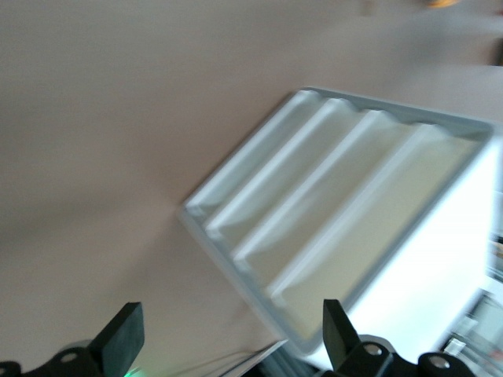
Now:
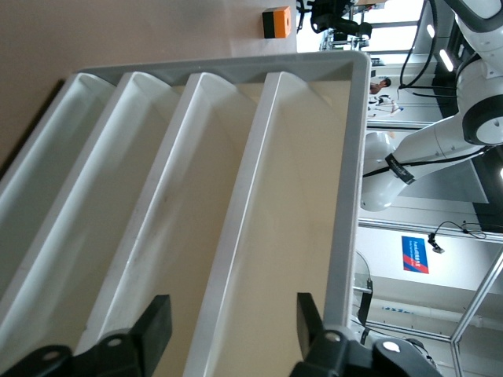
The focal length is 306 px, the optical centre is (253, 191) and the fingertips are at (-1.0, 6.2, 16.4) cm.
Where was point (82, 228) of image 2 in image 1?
[272, 180]
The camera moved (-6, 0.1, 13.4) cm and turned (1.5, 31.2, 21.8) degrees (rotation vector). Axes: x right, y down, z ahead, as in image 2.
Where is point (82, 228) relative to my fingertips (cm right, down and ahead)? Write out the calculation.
Match in image 1: (272, 180)
Lens distortion: small
Corrected for the turn = (272, 180) rotated by (-1.5, -31.2, -21.8) degrees = (93, 215)
Parallax in y = 215 - 228 = -13 px
Pixels from centre = 215 - 191 = 24 px
Depth = (focal length * move down - pixels from centre * move ahead) / parallax = (306 * 0.1 - 24 * 13.4) / (-13) = (30.6 - 321.6) / (-13) = -291 / (-13) = 22.4 cm
Right of the camera ~ -12.7 cm
Down from the camera ~ 2.7 cm
From the fingertips = (right, down, depth) - fingertips = (-12.7, 2.7, 22.4) - (-1.0, 6.2, 16.4) = (-11.7, -3.5, 6.0) cm
Would the fingertips close on that exact spot? no
